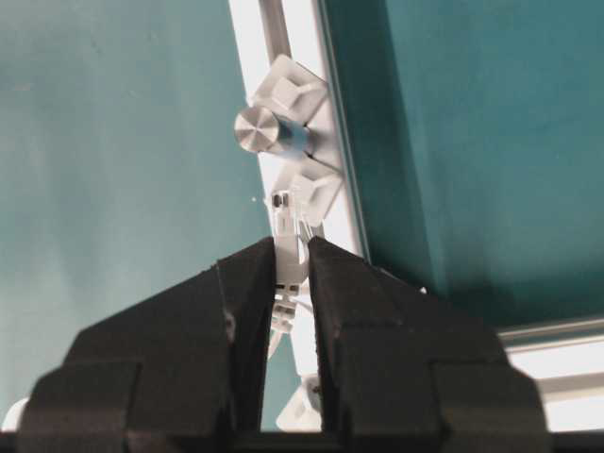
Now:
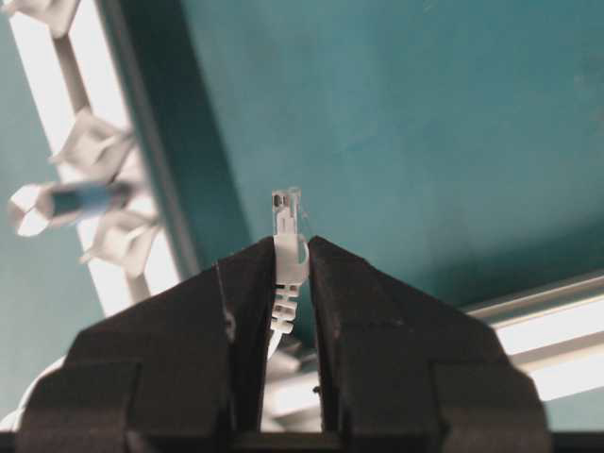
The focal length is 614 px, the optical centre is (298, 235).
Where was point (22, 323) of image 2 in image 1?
[175, 273]
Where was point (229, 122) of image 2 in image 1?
[411, 88]
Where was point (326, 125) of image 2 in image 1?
[513, 99]
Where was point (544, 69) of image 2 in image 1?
out of view
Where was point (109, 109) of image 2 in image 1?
[306, 59]
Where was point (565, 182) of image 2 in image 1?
out of view
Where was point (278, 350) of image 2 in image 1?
hidden
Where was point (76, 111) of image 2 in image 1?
[272, 59]
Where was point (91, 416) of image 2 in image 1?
on the gripper
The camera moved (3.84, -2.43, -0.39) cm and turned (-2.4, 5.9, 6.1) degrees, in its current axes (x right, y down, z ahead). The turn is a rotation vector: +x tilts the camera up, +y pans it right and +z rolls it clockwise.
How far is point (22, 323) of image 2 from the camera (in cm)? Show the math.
Match in image 1: (175, 273)
Lens distortion: small
Without the rotation = (175, 273) rotated by (2.4, -5.9, -6.1) degrees = (112, 264)
Disparity in x = 112 - 22 = 90 px
Pixels from centre = 112 - 298 = -186 px
Depth = (focal length * move right - pixels from centre * move ahead) / disparity = (614 * 3.84 - (-186) * (-0.39)) / 90 = (2357.76 - 72.54) / 90 = 2285.22 / 90 = 25.4 cm
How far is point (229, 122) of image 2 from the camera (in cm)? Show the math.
Match in image 1: (411, 88)
Lens distortion: small
Without the rotation = (411, 88) rotated by (2.4, -5.9, -6.1) degrees = (330, 55)
Disparity in x = 330 - 229 = 101 px
Pixels from centre = 330 - 298 = 32 px
Depth = (focal length * move right - pixels from centre * move ahead) / disparity = (614 * 3.84 - 32 * (-0.39)) / 101 = (2357.76 - (-12.48)) / 101 = 2370.24 / 101 = 23.5 cm
